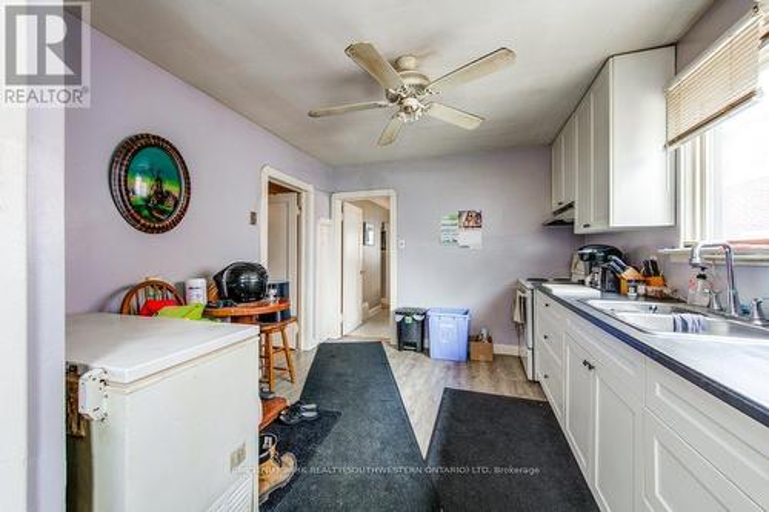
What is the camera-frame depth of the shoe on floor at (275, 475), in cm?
157.0
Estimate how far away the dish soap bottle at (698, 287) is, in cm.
160.1
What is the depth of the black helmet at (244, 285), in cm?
199.3
